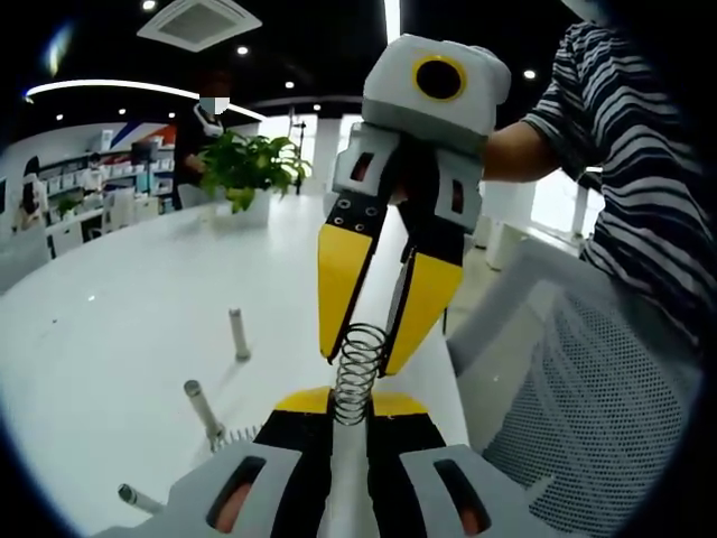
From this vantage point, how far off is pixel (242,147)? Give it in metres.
Depth: 0.592 m.
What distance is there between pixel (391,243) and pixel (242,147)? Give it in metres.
It comes to 0.550 m.
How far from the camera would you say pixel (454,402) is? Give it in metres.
0.185 m or so.
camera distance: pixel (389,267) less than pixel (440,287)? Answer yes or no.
no
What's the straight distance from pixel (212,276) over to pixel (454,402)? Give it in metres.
~0.403 m
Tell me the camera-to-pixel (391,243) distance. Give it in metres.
Estimated at 0.677 m.
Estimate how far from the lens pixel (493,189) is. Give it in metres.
Roughly 3.851 m from the viewpoint.
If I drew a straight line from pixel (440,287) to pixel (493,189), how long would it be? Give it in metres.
4.926 m
